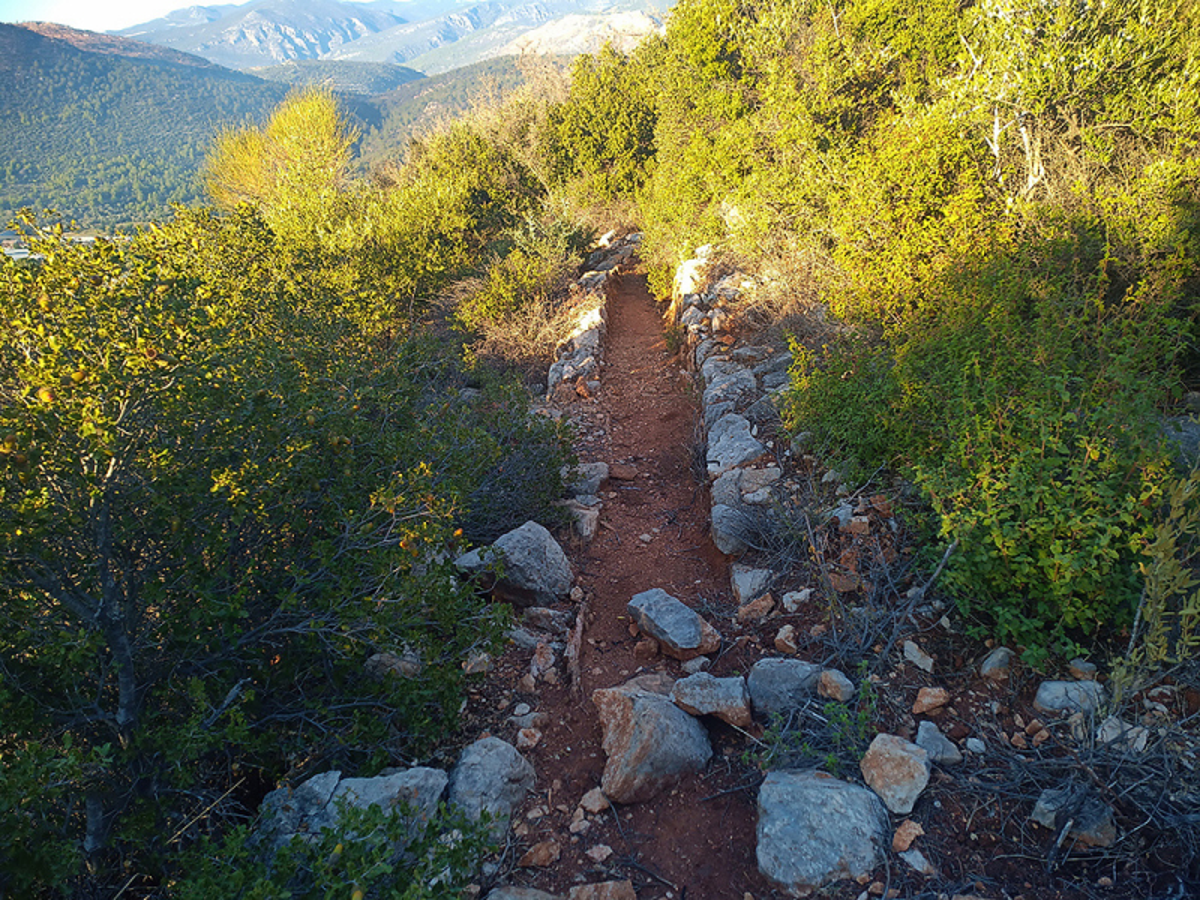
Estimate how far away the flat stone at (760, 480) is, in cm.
506.2
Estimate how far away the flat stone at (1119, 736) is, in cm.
235.7
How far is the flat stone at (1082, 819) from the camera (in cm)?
224.6
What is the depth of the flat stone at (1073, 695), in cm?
262.5
